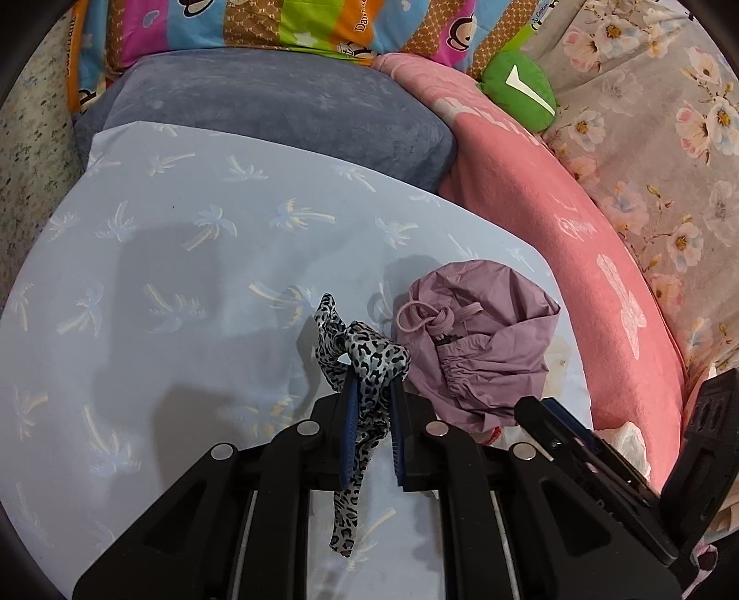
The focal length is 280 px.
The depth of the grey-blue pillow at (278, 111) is 342 millimetres.
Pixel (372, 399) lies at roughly 114 millimetres from the camera.
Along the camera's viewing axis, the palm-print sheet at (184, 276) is 170 millimetres out.
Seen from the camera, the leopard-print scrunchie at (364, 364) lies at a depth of 112 millimetres.
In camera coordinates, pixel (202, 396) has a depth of 141 millimetres.
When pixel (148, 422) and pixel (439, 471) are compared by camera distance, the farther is pixel (148, 422).
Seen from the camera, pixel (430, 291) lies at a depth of 201 millimetres.
